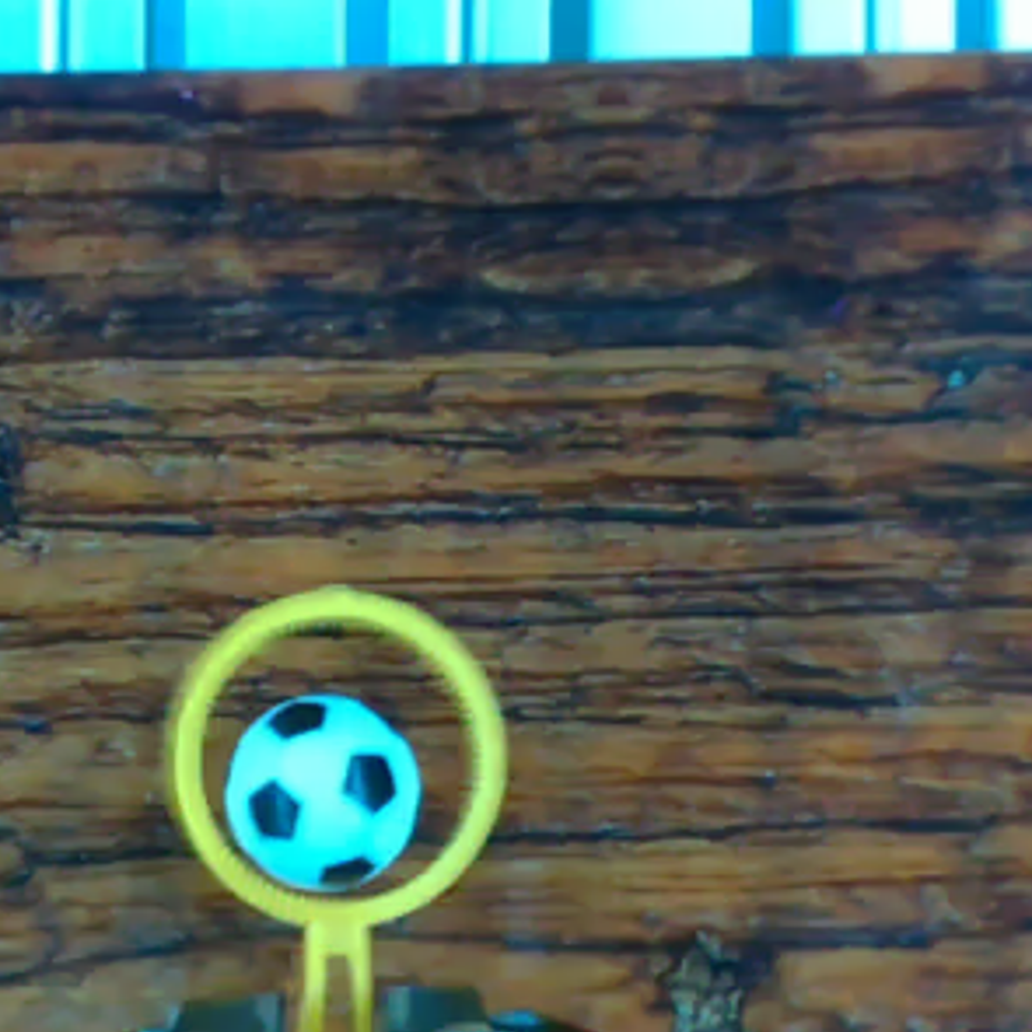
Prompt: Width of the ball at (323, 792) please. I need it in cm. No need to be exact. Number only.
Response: 3

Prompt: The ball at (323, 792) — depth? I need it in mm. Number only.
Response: 273

